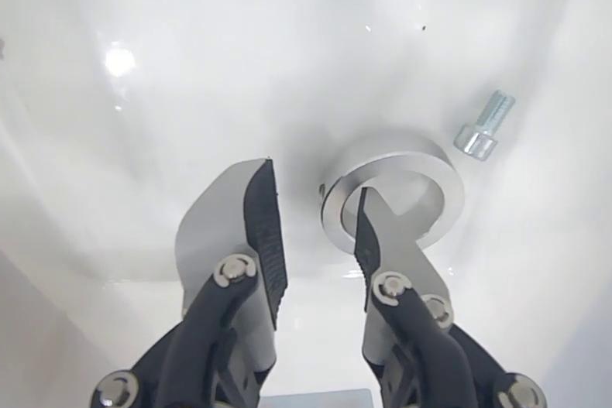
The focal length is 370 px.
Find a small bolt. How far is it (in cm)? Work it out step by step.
Location: (486, 128)
Edge pixels: (466, 155), (507, 95)
Size in pixels = √((507 - 466)² + (155 - 95)²) = 73 px
True size ≈ 2.3 cm
Depth = focal length · true size / size in pixels = 370 · 2.3 / 73 = 11.7 cm
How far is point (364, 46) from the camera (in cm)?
11.1
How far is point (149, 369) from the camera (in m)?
0.080
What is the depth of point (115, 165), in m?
0.132
